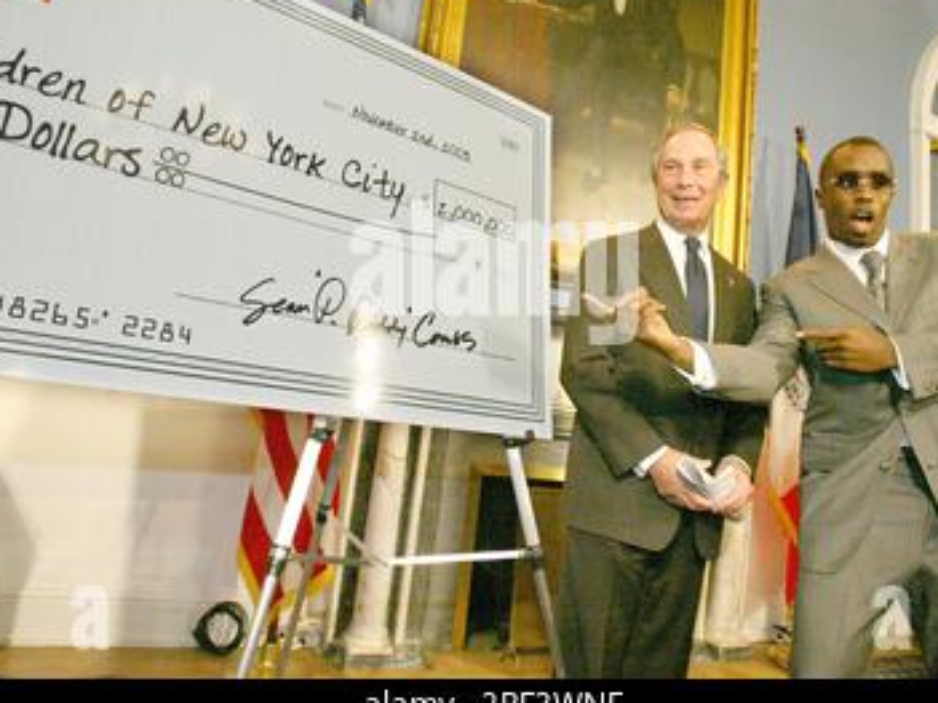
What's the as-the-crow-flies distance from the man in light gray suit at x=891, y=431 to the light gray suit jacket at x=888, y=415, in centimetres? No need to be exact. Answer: about 3 cm
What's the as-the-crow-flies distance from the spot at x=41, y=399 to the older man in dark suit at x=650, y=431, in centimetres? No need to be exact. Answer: about 159 cm
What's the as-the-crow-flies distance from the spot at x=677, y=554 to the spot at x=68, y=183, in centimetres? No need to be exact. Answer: about 138 cm
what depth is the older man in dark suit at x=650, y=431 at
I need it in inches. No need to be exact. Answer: about 70 in
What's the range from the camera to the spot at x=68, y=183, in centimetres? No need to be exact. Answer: about 136 cm
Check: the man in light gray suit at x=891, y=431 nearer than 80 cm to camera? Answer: no
